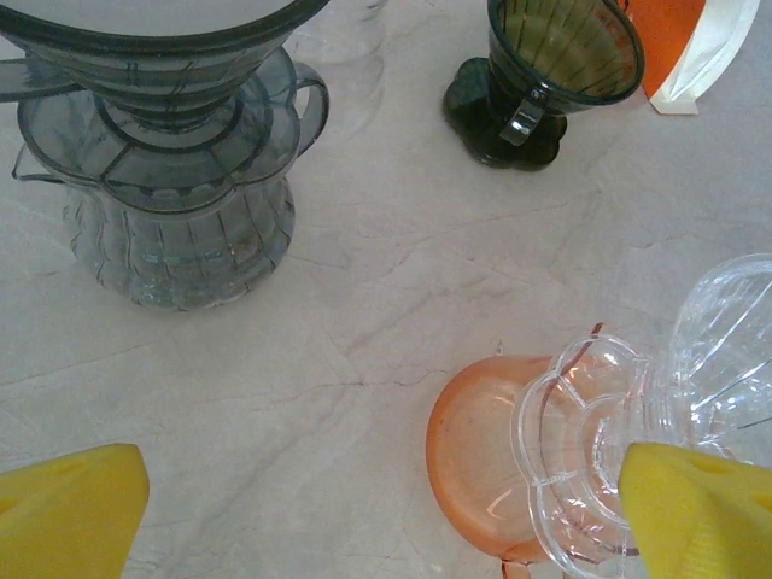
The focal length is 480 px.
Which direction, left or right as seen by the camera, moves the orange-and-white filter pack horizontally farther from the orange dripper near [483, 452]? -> right
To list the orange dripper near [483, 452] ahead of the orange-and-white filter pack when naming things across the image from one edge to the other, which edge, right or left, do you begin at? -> left
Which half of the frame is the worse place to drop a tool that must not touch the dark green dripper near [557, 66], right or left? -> right
